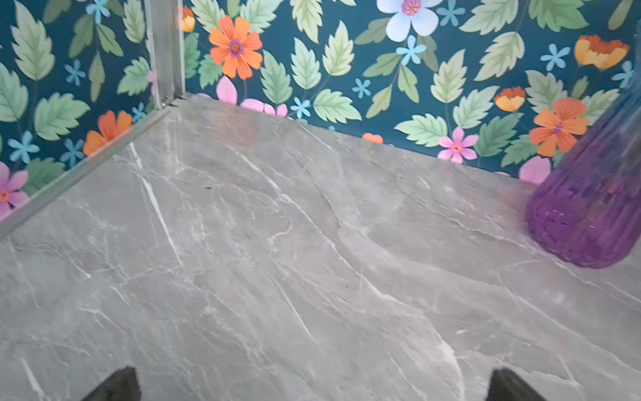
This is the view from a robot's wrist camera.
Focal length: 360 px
What is the Euclidean distance between the surface at 63,154 and the surface at 579,47? [millimeters]
674 mm.
Distance of the surface at 435,7 relative to the surface at 364,398? [millimeters]
449 mm.
The surface at 435,7 or the surface at 595,363, farther from camera?
The surface at 435,7.
camera distance: the surface at 63,154 less than the surface at 294,38? Reply YES or NO.
YES.
Of the surface at 631,182 and the surface at 579,47, which is a longer way from the camera?
The surface at 579,47.
Please tell me the depth of the surface at 364,398 as seen from the camera. [millimeters]
254 mm.
